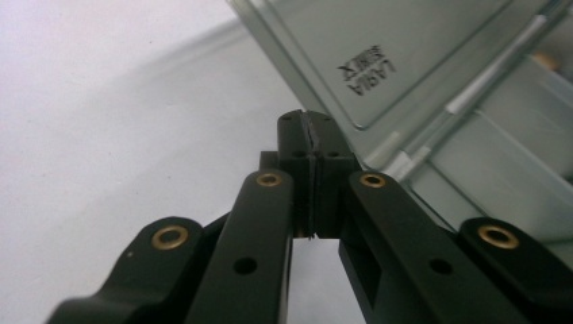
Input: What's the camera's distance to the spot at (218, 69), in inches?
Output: 6.2 inches
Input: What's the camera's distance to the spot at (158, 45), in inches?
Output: 6.2 inches
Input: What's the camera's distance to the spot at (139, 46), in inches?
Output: 6.1 inches
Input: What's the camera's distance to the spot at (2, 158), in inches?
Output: 4.8 inches
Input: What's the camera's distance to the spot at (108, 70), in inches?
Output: 5.8 inches
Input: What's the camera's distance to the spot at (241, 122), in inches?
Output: 5.7 inches
